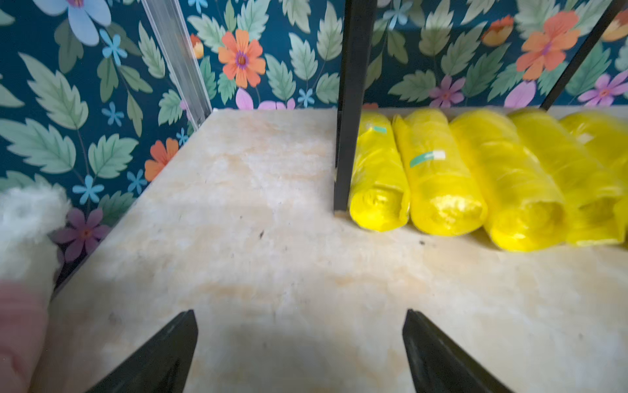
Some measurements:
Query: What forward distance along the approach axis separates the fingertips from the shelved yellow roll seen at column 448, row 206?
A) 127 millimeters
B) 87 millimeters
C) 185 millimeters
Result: B
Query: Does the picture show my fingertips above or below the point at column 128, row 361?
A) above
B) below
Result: A
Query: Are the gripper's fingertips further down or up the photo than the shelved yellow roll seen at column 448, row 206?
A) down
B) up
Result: A
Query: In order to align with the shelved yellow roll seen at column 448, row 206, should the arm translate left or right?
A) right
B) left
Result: A
